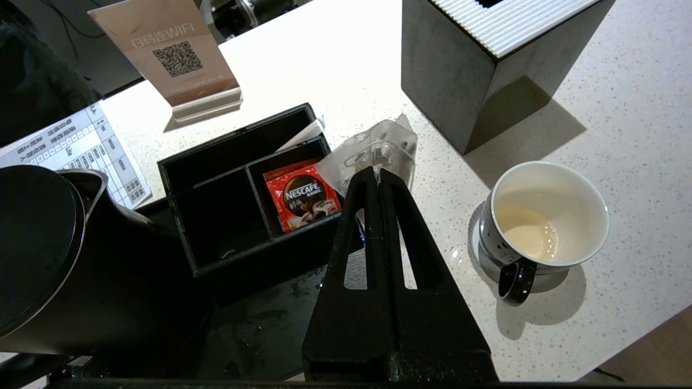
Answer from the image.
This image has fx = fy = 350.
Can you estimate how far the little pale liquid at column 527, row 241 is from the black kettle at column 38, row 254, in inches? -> Approximately 15.8 inches.
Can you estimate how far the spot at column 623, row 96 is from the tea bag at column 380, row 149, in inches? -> Approximately 17.8 inches.
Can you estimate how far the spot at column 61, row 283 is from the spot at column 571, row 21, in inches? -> Approximately 16.6 inches.
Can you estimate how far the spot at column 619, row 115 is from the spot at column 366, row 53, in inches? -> Approximately 13.0 inches.
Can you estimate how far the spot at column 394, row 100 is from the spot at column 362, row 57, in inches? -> Approximately 3.4 inches.
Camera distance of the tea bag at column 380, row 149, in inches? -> 5.6 inches, roughly.
